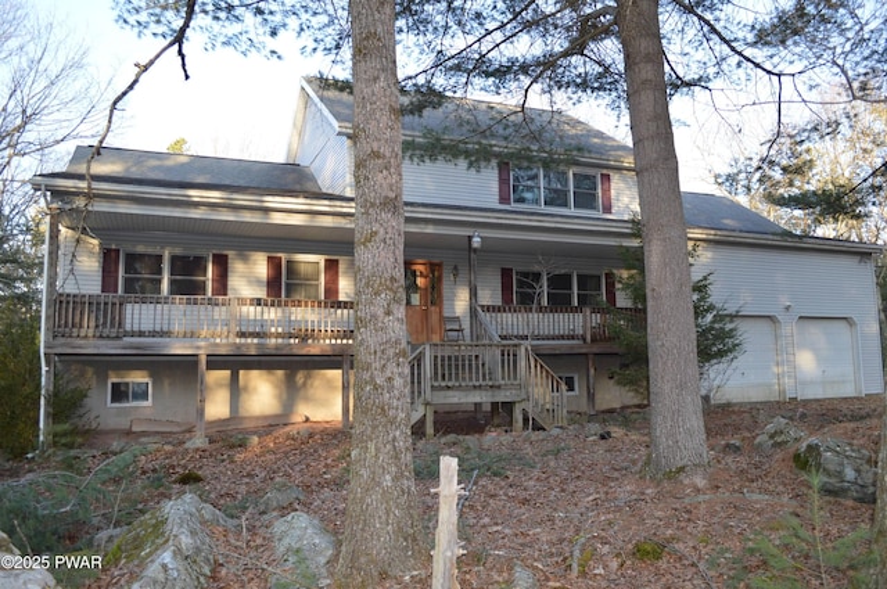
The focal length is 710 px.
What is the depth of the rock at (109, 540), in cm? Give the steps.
Opposite edges: (96, 550), (126, 526)
Real size ≈ 33.2 cm
Size in pixels = √((126 - 96)² + (550 - 526)²) = 38 px
Depth = focal length × real size / size in pixels = 710 × 33.2 / 38 = 620.3 cm
